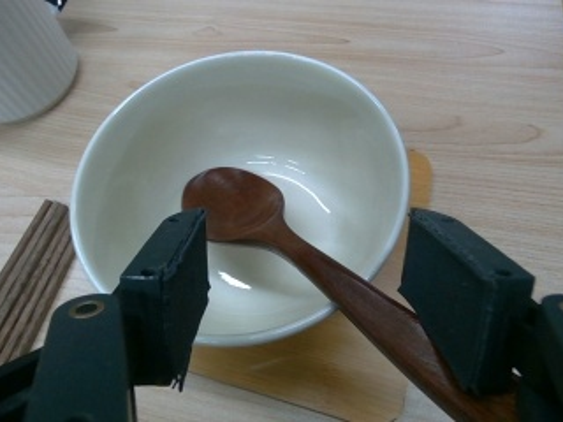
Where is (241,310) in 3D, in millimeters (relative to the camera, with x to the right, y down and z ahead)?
(-19, 47, 178)

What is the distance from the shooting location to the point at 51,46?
23.6 cm

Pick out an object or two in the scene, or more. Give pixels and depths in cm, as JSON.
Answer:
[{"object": "dark wooden spoon", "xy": [238, 201], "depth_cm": 17.0}, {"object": "white bowl", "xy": [168, 143], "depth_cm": 17.4}, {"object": "wooden coaster", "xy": [298, 370], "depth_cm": 16.6}]

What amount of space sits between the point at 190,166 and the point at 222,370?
0.096 meters

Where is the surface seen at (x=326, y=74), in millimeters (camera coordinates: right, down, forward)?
(18, -56, 156)

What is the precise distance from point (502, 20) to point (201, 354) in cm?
28.1

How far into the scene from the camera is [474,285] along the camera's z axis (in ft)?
0.237

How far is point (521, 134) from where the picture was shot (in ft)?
0.706

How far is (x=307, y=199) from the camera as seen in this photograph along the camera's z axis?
7.58 inches

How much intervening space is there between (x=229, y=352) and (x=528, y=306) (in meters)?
0.131

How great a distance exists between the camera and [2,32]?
0.670ft

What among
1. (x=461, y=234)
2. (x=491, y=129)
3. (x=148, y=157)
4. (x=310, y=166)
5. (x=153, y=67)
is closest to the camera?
(x=461, y=234)

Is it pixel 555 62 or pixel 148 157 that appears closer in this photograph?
pixel 148 157

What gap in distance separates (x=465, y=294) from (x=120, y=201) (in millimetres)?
132

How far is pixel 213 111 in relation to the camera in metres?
0.178

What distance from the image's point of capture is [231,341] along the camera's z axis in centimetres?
10.0

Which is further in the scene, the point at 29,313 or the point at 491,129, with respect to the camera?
the point at 491,129

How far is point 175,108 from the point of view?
168mm
